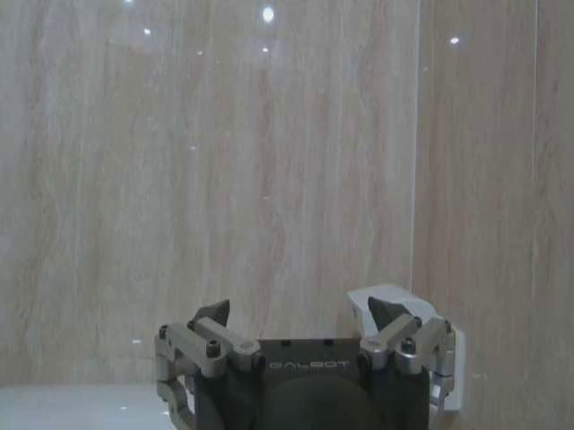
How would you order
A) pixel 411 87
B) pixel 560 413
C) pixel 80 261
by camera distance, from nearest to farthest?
pixel 560 413
pixel 80 261
pixel 411 87

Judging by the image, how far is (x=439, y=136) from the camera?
536 mm

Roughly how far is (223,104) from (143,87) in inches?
5.88

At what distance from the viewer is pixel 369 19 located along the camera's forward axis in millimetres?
591

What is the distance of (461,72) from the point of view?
475mm

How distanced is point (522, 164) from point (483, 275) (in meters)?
0.13

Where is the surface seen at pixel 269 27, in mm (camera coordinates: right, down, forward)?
(-38, -281, 569)

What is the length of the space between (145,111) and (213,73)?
0.14 m

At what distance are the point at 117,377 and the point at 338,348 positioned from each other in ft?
1.72

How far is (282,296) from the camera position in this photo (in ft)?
1.76

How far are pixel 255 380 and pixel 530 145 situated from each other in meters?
0.40

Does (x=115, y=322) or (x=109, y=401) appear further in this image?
(x=115, y=322)

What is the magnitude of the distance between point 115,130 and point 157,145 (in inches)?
3.05

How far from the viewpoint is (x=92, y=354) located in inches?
19.95

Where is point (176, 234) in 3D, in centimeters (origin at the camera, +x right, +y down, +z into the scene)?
(-20.6, 2.1, 53.2)

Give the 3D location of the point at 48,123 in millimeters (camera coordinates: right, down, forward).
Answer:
(-429, -128, 516)

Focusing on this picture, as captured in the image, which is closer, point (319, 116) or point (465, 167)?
point (465, 167)

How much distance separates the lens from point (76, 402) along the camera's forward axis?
1.267ft

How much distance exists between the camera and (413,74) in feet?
1.94

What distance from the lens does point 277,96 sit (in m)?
0.56

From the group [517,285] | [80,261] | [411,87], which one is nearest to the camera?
[517,285]

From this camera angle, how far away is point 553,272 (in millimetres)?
314

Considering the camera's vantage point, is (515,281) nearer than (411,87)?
Yes
